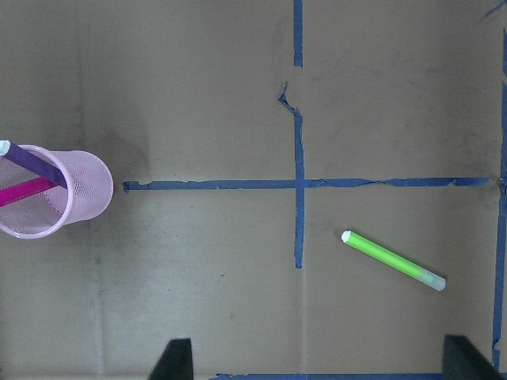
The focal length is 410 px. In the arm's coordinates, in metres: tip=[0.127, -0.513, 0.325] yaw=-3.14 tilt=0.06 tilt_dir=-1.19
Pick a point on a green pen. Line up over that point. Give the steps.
Green pen: pixel (350, 238)
Spot straight below the gripper: (302, 237)
Offset right in the image: about 0.055 m
Offset up in the image: about 0.001 m
Image right, in the arm's axes = (cos(yaw), sin(yaw)) = (cos(-3.14), sin(-3.14)) = (-1.000, -0.002)
Image up, in the arm's axes = (-sin(yaw), cos(yaw)) = (0.002, -1.000)
Move = offset right * image right + offset up * image up = 0.055 * (-1.000, -0.002) + 0.001 * (0.002, -1.000) = (-0.055, -0.001) m
Target = tip + move = (0.127, -0.513) + (-0.055, -0.001) = (0.072, -0.514) m
Length of the move = sqrt((-0.055)^2 + (-0.001)^2) = 0.055 m
Already lined up (within 0.02 m)? 0.055 >= 0.02, so no
